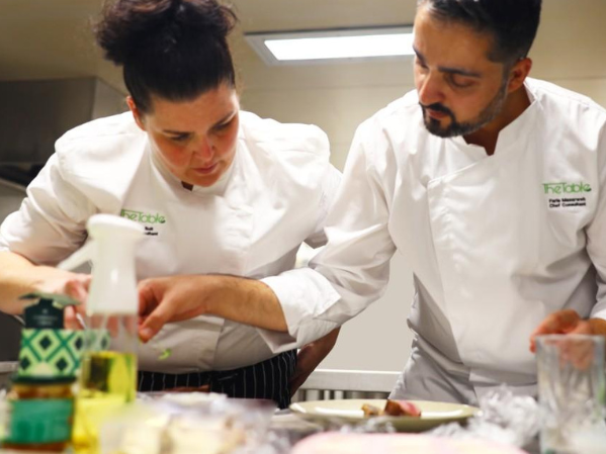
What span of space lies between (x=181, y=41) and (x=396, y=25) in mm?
2630

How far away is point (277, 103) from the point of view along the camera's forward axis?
199 inches

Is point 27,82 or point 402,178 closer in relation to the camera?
point 402,178

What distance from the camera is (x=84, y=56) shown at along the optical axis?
4.26 meters

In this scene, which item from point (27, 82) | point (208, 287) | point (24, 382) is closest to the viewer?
point (24, 382)

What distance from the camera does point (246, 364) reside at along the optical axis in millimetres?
1470

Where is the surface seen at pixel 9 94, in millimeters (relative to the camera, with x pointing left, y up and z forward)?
(1893, 856, 4756)

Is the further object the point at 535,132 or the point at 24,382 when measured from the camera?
the point at 535,132

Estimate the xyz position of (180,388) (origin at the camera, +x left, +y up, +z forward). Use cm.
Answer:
(21, -28, 126)

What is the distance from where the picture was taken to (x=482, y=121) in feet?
4.39

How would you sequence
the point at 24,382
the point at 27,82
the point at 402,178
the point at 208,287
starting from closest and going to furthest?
the point at 24,382 < the point at 208,287 < the point at 402,178 < the point at 27,82

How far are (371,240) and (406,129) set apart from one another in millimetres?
236

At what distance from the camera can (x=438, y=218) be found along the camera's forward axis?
4.50ft

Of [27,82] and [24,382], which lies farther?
[27,82]

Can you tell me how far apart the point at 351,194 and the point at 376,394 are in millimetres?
868

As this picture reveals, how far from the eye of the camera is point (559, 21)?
3631 mm

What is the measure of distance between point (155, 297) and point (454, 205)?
0.59 m

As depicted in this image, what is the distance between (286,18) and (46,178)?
2531mm

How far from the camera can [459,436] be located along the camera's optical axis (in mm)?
817

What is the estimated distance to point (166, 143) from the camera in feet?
4.34

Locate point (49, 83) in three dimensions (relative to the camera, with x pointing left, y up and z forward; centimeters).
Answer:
(162, 92, 470)

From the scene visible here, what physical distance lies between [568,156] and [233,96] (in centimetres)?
64

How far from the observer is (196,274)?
1.28 meters
